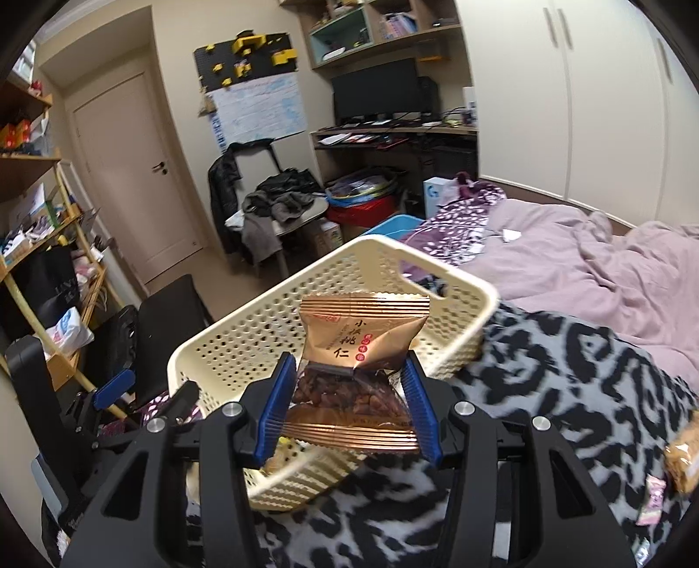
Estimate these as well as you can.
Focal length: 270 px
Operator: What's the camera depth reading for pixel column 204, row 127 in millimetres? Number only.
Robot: 1456
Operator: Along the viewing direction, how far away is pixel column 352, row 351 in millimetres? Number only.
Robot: 112
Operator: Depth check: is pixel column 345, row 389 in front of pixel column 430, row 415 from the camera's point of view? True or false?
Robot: false
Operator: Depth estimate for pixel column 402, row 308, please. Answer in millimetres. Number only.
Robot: 120
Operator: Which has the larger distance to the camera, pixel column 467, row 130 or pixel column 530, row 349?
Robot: pixel column 467, row 130
